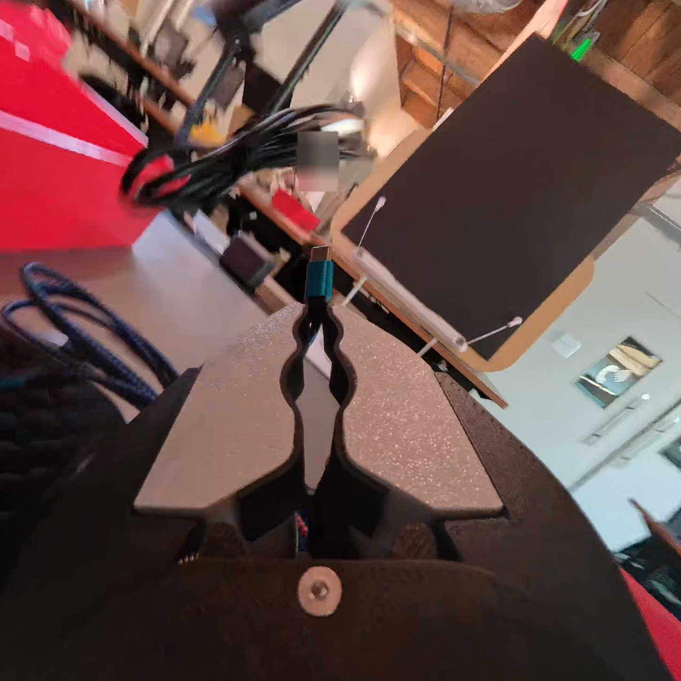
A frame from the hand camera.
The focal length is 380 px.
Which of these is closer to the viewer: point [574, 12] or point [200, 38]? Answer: Point [574, 12].
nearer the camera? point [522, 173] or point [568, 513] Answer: Point [568, 513].
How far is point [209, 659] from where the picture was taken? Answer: Approximately 4.4 centimetres.
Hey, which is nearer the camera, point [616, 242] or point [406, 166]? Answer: Point [406, 166].
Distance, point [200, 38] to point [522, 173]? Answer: Approximately 409.9 centimetres.
